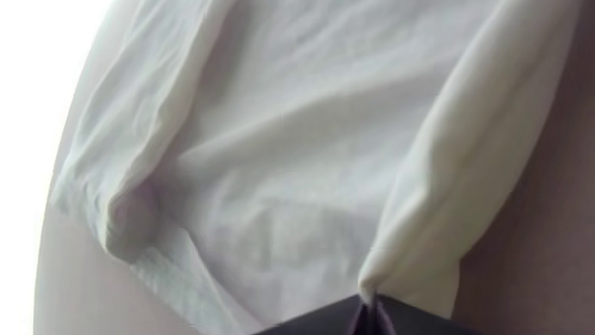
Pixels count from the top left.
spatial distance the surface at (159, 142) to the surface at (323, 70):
0.103 m.
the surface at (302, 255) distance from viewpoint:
0.159 m.
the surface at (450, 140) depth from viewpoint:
0.112 m.
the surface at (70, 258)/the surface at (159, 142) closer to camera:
The surface at (159, 142).
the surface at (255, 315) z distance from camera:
0.168 m.
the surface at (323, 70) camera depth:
0.172 m.
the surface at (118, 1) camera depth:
0.359 m.
